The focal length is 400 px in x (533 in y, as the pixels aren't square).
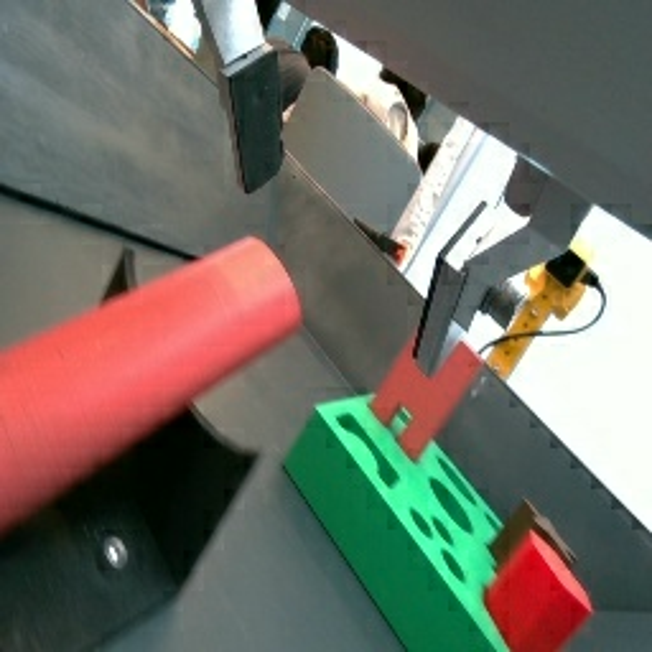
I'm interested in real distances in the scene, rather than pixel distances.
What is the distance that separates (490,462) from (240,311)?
45.2 centimetres

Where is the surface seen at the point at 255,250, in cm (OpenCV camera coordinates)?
(-3.3, -3.0, 21.2)

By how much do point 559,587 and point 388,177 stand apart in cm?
99.6

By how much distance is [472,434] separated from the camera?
0.541m

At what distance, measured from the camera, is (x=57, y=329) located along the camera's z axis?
0.536 feet

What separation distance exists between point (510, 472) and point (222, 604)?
0.433m

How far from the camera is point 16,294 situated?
0.258 m

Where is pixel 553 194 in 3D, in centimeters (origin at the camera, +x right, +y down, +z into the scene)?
(4.9, -2.0, 8.2)

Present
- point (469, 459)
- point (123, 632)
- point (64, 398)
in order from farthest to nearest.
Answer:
1. point (469, 459)
2. point (123, 632)
3. point (64, 398)

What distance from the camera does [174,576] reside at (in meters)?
0.191

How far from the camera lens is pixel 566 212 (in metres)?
0.082

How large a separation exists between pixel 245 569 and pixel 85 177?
31.4cm

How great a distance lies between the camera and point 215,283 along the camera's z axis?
19.2cm

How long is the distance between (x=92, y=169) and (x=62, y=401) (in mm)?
301

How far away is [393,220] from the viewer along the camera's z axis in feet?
3.792

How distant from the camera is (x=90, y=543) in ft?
0.574

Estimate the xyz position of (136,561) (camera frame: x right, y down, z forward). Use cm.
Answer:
(-8.5, 8.3, 18.4)

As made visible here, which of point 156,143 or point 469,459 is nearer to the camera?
point 156,143

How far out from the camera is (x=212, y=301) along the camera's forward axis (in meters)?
0.187

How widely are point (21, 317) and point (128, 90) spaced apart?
0.266 m

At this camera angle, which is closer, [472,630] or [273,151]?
[273,151]

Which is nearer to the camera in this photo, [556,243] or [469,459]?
[556,243]

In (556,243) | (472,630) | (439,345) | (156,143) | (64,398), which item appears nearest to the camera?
(556,243)
